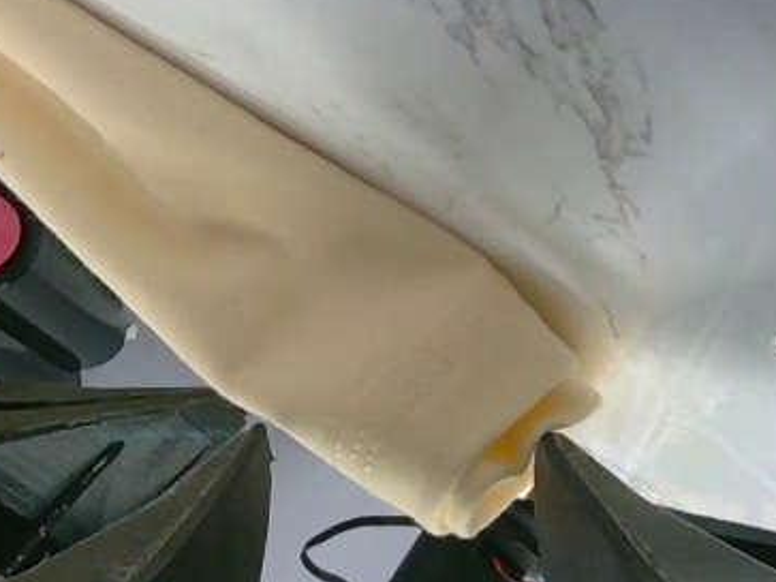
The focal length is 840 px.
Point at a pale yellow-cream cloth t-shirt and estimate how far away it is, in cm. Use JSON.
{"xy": [345, 317], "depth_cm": 15.7}
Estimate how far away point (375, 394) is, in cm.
15.1
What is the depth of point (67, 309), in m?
0.556
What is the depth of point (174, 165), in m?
0.166
